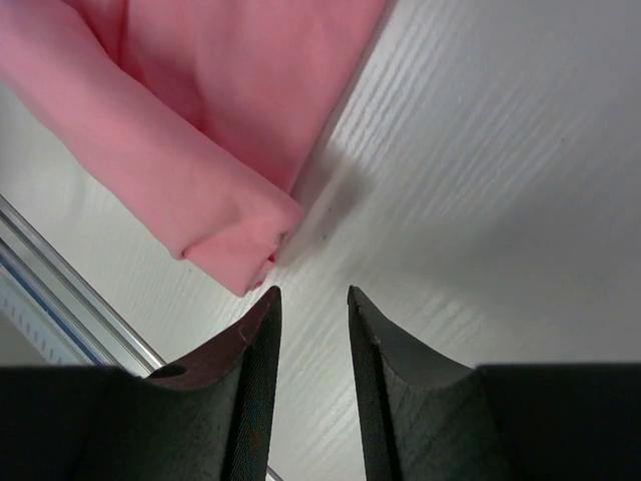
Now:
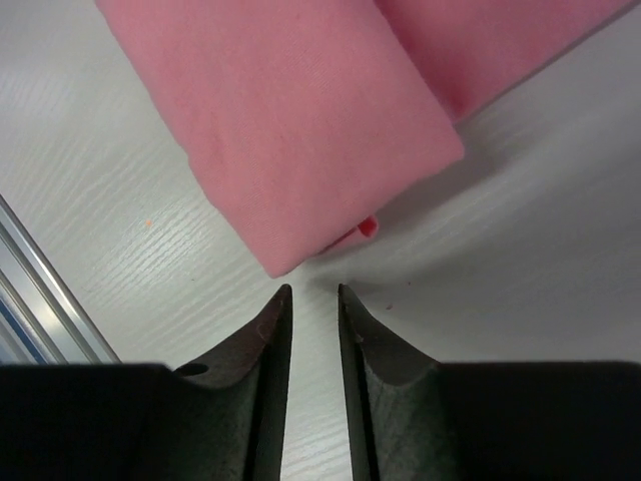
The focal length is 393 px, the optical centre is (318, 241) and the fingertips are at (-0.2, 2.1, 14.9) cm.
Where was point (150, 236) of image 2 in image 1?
[144, 256]
